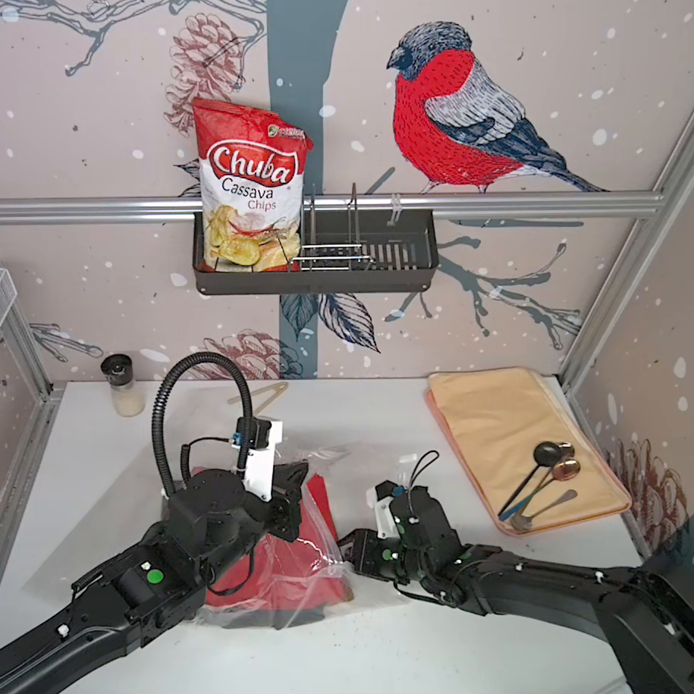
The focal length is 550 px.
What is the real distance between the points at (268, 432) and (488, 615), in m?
0.337
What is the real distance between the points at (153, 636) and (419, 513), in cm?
35.6
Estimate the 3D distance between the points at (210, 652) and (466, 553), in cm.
42.7
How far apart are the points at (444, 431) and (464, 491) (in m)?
0.139
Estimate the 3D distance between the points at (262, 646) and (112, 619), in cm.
43.2
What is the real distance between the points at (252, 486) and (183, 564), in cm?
12.4
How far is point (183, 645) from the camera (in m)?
0.868
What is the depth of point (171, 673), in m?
0.864
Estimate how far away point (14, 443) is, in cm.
118.4
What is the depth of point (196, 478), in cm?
53.9
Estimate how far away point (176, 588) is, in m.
0.531
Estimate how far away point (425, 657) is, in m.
0.855
